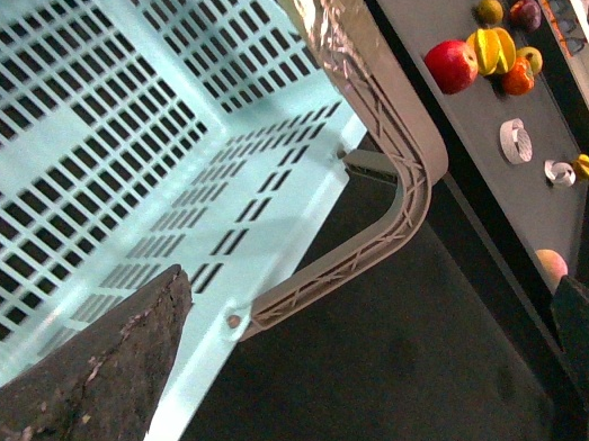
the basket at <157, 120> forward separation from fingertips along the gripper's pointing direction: 32.9 centimetres
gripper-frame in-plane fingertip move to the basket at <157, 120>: left: 17.0 centimetres, down: 8.1 centimetres
